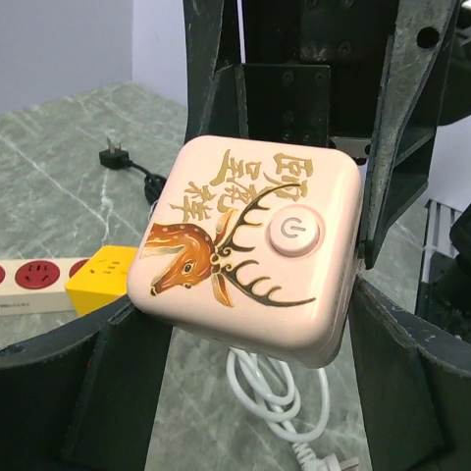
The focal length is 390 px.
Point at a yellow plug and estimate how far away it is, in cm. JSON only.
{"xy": [99, 282], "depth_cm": 30.5}
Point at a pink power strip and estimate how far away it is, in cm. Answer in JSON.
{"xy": [1, 287], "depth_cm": 34.3}
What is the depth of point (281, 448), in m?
0.326
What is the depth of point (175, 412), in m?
0.327
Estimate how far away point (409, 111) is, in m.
0.122
